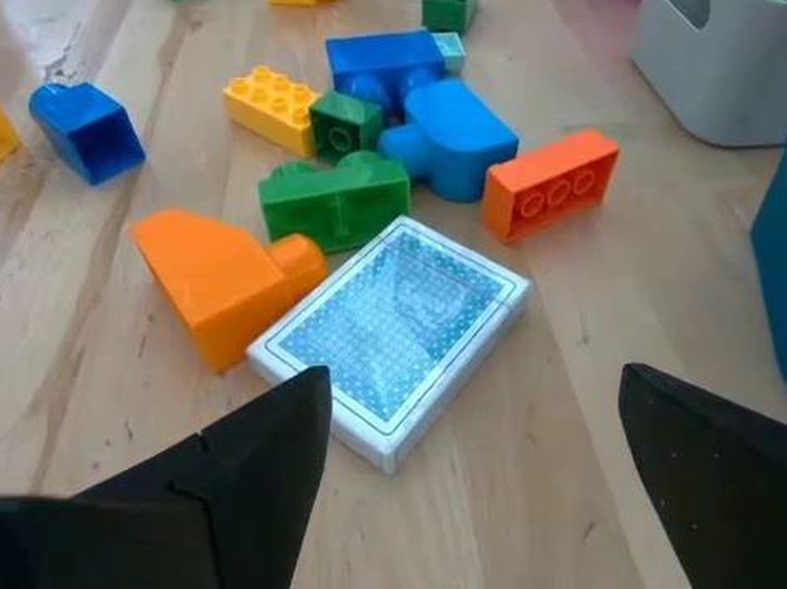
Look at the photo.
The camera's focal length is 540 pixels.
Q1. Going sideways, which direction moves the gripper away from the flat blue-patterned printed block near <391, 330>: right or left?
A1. right

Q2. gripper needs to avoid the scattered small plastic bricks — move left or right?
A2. right

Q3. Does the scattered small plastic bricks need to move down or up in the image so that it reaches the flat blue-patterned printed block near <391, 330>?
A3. down

